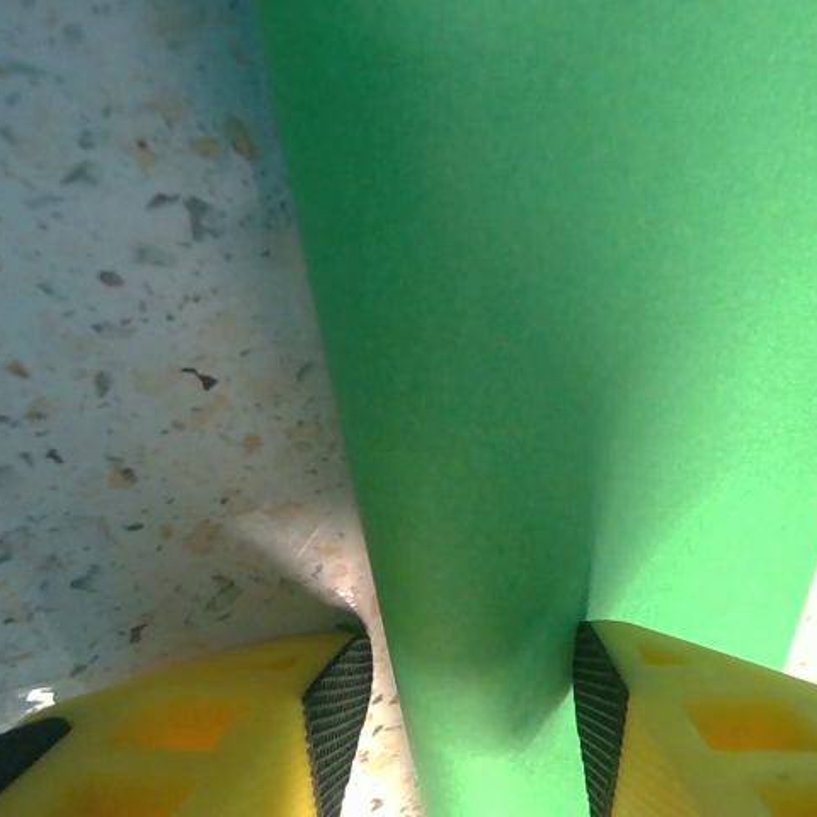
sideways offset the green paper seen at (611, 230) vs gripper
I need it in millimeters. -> 17 mm right, approximately.
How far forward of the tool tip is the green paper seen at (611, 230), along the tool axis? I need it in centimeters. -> It's 1.1 cm.
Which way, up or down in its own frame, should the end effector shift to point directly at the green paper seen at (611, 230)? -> Move the gripper up.
